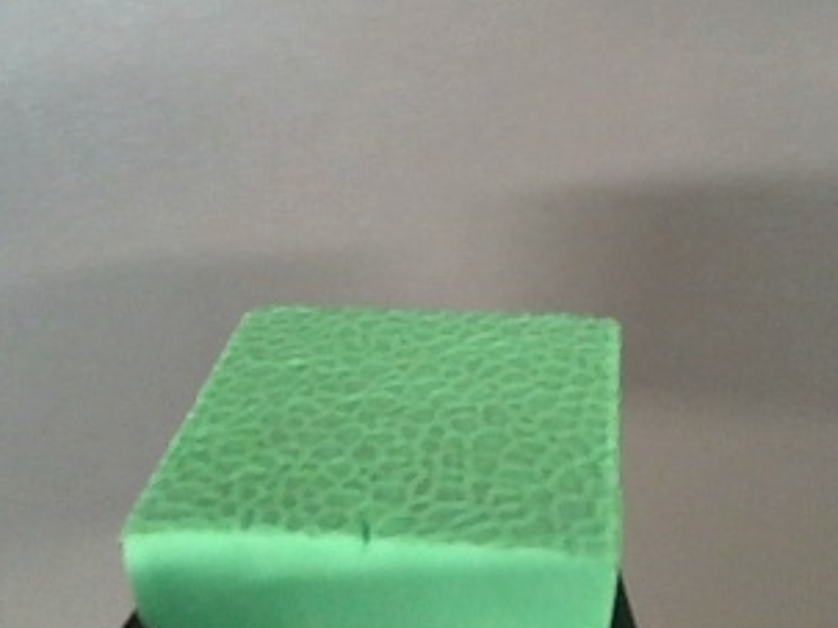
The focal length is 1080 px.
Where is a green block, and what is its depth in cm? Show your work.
Position in the image: (374, 535)
Edge pixels: (136, 598), (609, 598)
Span in pixels = 609 - 136 = 473 px
Actual span: about 5.6 cm
Depth = focal length * actual span / span in pixels = 1080 * 5.6 / 473 = 12.8 cm
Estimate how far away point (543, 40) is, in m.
0.267
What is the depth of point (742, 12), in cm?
26.1
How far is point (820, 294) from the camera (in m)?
0.278
